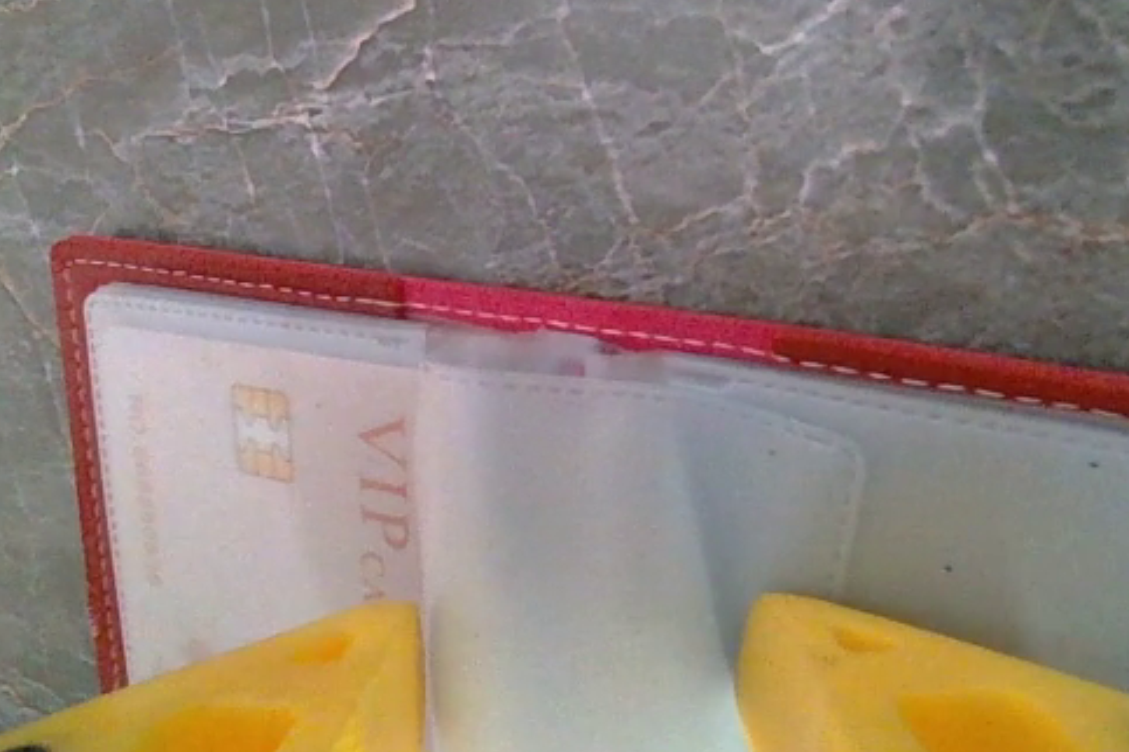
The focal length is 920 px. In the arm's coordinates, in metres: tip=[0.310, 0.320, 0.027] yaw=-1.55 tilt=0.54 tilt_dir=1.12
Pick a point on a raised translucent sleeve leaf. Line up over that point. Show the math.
Raised translucent sleeve leaf: at (576, 559)
Spot straight below the gripper: (602, 621)
Error right in the picture ≈ -0.003 m
Error up in the picture ≈ 0.006 m
Picture right, in the arm's axes = (cos(yaw), sin(yaw)) = (cos(-1.55), sin(-1.55)) = (0.021, -1.000)
Picture up, in the arm's axes = (-sin(yaw), cos(yaw)) = (1.000, 0.021)
Move = error right × picture right + error up × picture up = -0.003 × (0.021, -1.000) + 0.006 × (1.000, 0.021) = (0.006, 0.003) m
Target = tip + move = (0.310, 0.320) + (0.006, 0.003) = (0.316, 0.323) m
Distance to move = √(0.006² + 0.003²) = 0.007 m
Lined up already (within 0.02 m)? 0.007 < 0.02, so yes
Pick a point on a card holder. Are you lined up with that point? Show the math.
Card holder: at (225, 274)
Spot straight below the gripper: (602, 621)
Error right in the picture ≈ -0.054 m
Error up in the picture ≈ 0.031 m
Picture right, in the arm's axes = (cos(yaw), sin(yaw)) = (cos(-1.55), sin(-1.55)) = (0.021, -1.000)
Picture up, in the arm's axes = (-sin(yaw), cos(yaw)) = (1.000, 0.021)
Move = error right × picture right + error up × picture up = -0.054 × (0.021, -1.000) + 0.031 × (1.000, 0.021) = (0.030, 0.055) m
Target = tip + move = (0.310, 0.320) + (0.030, 0.055) = (0.340, 0.375) m
Distance to move = √(0.030² + 0.055²) = 0.063 m
Lined up (within 0.02 m)? 0.063 ≥ 0.02, so no
